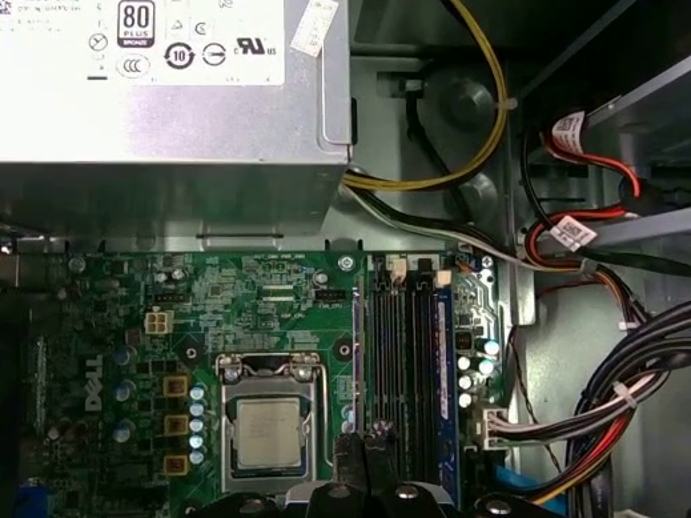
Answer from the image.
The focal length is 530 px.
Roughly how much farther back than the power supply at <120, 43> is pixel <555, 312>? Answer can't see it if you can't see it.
0.169 m.
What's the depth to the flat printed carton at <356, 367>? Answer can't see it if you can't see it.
can't see it
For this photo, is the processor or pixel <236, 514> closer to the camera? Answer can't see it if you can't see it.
Pixel <236, 514>.
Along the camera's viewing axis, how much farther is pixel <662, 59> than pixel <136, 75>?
0.057 m.
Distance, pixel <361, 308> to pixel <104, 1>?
0.180 m.
